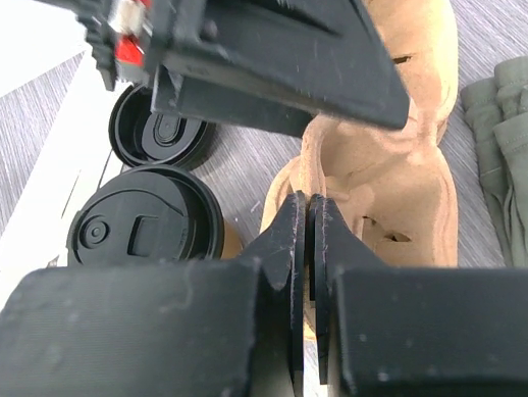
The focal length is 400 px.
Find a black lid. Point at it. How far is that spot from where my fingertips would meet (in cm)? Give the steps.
Where the fingertips would meet: pixel (313, 208), depth ≈ 14.9 cm
Black lid: pixel (154, 213), depth ≈ 21.1 cm
Forward = object depth − fingertip depth = 21.1 − 14.9 = 6.2 cm
Right of the fingertips ≈ -8.5 cm
Down from the fingertips ≈ 1.1 cm
Total distance = √(forward² + right² + down²) = √(6.2² + (-8.5)² + 1.1²) = 10.6 cm
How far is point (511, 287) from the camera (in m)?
0.03
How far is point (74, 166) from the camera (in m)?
0.34
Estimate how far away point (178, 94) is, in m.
0.17
